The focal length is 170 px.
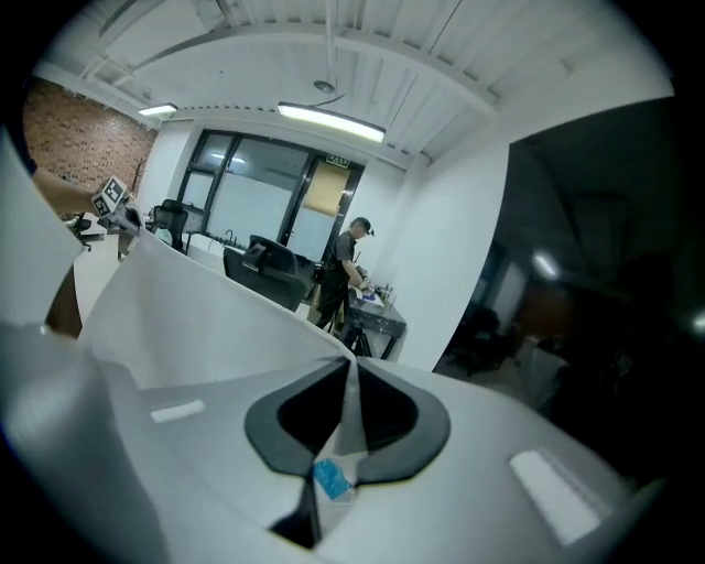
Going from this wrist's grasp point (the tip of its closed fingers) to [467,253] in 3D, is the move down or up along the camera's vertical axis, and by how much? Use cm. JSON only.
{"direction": "up", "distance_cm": 20.0}

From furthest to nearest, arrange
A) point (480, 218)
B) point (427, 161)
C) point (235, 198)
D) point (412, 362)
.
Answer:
point (235, 198) > point (427, 161) > point (412, 362) > point (480, 218)

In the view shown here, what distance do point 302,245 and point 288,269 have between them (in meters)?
2.12

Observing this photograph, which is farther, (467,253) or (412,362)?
(412,362)

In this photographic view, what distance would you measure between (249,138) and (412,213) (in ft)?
10.59

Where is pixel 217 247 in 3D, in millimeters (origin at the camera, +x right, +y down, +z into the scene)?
(-2209, -485, 2231)

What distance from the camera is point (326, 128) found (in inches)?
77.71

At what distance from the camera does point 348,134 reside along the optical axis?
6.638 ft

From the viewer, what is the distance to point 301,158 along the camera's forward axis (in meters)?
2.43

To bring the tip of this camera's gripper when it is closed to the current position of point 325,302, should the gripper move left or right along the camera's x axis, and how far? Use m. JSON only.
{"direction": "left", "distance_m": 0.301}

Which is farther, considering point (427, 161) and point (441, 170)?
point (427, 161)

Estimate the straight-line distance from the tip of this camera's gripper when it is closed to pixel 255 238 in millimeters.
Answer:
837

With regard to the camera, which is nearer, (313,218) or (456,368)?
(456,368)

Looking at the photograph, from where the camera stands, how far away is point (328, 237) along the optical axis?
9.110ft

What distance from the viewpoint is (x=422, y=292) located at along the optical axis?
127.7 centimetres

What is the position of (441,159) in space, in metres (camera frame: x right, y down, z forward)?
(1.076, -1.452, 1.647)

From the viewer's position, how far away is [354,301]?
1.40 m

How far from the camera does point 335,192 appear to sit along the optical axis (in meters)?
2.62

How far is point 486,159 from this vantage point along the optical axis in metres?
0.89

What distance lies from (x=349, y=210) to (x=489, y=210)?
192.4 centimetres

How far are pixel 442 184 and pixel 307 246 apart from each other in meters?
2.20

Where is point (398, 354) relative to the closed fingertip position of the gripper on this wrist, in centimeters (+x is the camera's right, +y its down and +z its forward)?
(37.4, 58.3, 116.5)

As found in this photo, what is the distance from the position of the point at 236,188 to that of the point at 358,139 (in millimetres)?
2284

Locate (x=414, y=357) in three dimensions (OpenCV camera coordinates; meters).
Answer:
(0.428, 0.564, 1.058)

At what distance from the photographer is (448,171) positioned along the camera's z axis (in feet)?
4.63

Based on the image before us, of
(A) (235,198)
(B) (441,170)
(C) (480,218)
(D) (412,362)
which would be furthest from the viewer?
(A) (235,198)

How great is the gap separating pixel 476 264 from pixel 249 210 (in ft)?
10.72
